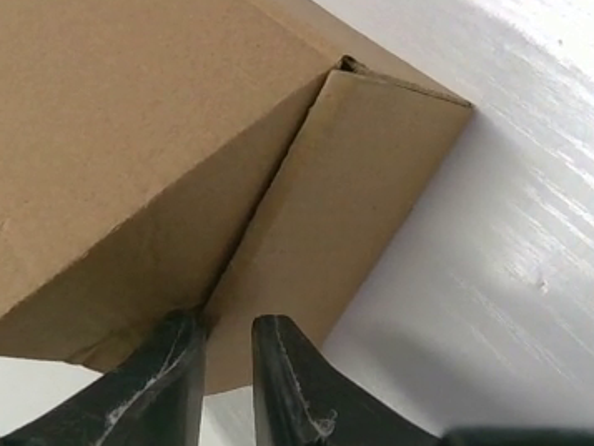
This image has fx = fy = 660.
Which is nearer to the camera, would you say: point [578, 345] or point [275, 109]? Point [275, 109]
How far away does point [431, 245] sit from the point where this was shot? 6.7 inches
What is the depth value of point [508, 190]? 6.2 inches
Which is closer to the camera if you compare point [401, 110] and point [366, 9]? Point [401, 110]
